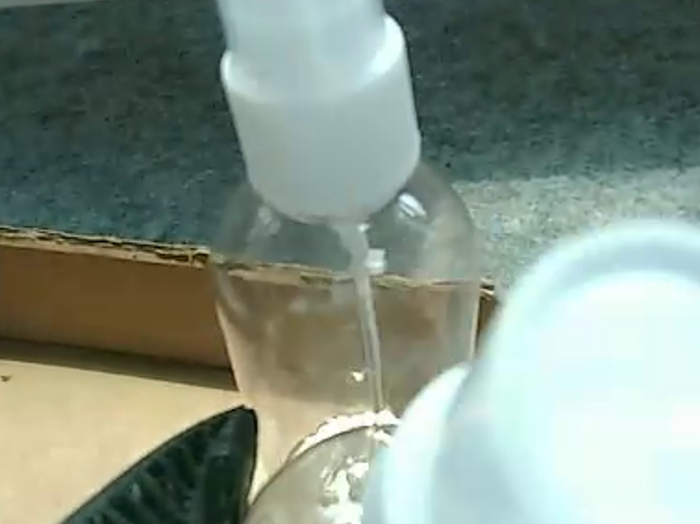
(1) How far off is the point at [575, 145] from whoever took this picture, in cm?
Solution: About 25.8 centimeters from the camera.
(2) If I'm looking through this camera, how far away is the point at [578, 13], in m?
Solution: The point at [578, 13] sits about 0.302 meters away.
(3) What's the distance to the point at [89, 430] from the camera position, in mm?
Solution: About 204 millimeters.
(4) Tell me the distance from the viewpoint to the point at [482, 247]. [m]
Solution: It's roughly 0.235 meters from the lens.
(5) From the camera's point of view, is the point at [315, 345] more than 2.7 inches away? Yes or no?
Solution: yes
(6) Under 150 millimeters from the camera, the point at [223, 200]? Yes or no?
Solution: no
